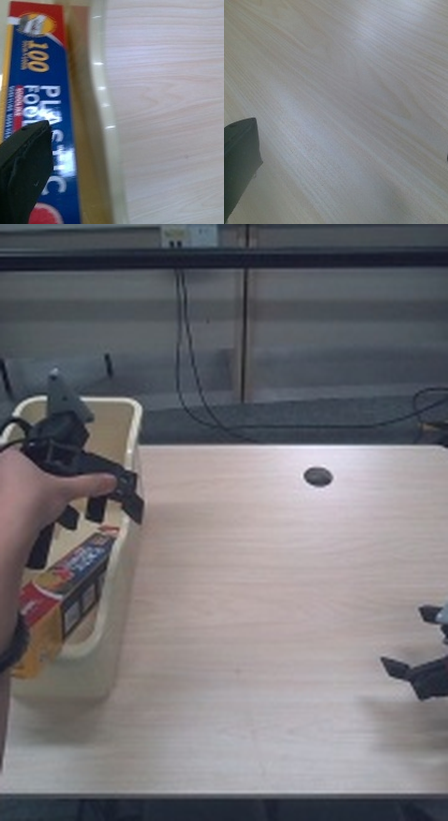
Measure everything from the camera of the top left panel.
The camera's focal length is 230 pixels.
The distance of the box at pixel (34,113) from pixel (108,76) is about 15.3 cm.
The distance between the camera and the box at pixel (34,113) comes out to 16.9 cm.
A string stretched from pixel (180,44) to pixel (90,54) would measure 21.2 cm.
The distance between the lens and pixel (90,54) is 16.2 cm.
